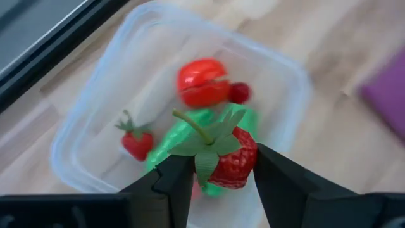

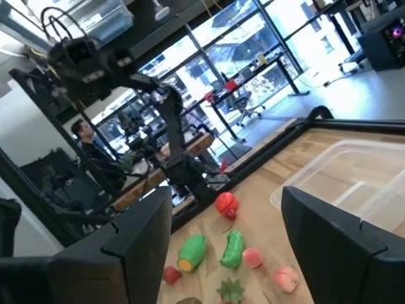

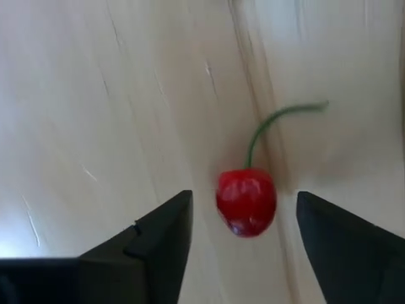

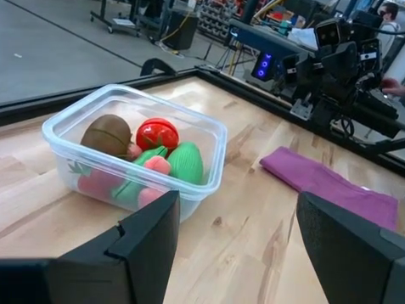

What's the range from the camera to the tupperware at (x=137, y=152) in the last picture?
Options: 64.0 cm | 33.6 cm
33.6 cm
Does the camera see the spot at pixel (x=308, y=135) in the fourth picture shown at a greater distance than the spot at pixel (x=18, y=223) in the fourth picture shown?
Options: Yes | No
Yes
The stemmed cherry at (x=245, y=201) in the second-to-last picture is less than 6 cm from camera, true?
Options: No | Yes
No
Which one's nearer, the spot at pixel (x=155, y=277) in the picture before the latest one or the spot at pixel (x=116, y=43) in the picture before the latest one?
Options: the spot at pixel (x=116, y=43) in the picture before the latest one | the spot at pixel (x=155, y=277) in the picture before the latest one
the spot at pixel (x=155, y=277) in the picture before the latest one
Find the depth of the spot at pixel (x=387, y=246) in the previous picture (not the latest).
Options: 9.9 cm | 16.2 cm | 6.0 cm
6.0 cm
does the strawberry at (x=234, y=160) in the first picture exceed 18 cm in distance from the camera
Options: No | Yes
No
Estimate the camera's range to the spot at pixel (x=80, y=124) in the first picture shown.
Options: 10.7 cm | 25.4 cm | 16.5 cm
25.4 cm
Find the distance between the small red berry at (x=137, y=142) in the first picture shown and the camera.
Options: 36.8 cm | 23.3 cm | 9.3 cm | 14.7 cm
23.3 cm
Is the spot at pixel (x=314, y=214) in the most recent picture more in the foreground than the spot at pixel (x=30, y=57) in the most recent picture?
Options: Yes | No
Yes
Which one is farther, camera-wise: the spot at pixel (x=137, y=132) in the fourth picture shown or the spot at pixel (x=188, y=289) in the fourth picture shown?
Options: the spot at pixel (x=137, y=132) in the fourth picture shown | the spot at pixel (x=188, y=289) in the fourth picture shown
the spot at pixel (x=137, y=132) in the fourth picture shown
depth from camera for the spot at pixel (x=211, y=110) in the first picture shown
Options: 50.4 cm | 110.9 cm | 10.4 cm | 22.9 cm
22.9 cm
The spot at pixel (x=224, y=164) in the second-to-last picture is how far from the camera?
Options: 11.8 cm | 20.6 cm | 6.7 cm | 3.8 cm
11.8 cm
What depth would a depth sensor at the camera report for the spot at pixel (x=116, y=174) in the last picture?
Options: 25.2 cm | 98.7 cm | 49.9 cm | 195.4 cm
25.2 cm
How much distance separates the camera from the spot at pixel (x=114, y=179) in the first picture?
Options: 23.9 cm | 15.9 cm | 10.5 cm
23.9 cm
